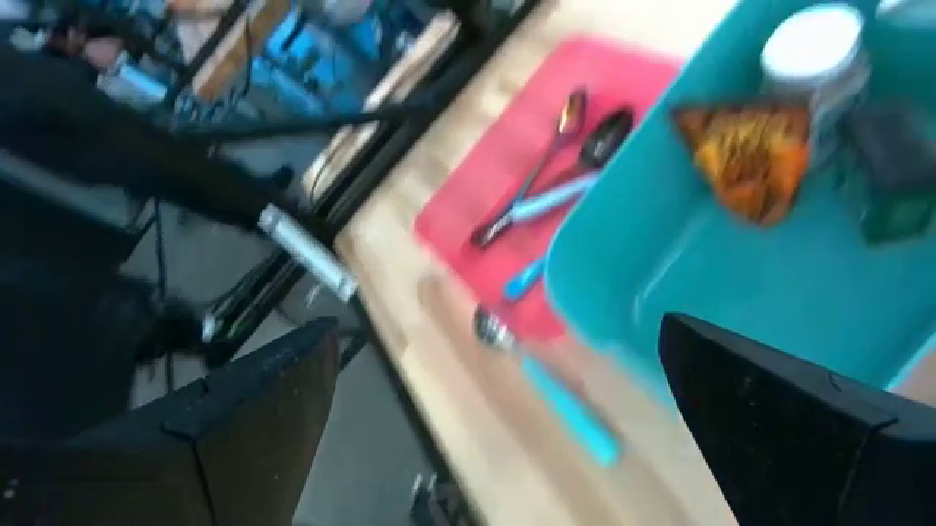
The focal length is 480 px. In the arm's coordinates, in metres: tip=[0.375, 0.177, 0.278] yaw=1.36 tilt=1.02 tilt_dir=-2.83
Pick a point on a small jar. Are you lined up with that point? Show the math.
Small jar: at (813, 59)
Where the gripper would land if it went straight down: (757, 444)
Error right in the image ≈ 0.094 m
Error up in the image ≈ 0.194 m
Image right, in the arm's axes = (cos(yaw), sin(yaw)) = (cos(1.36), sin(1.36)) = (0.209, 0.978)
Image up, in the arm's axes = (-sin(yaw), cos(yaw)) = (-0.978, 0.209)
Move = error right · image right + error up · image up = 0.094 · (0.209, 0.978) + 0.194 · (-0.978, 0.209) = (-0.170, 0.132) m
Target = tip + move = (0.375, 0.177) + (-0.170, 0.132) = (0.205, 0.309) m
Distance to move = √((-0.170)² + 0.132²) = 0.215 m
Lined up (within 0.02 m)? 0.215 ≥ 0.02, so no
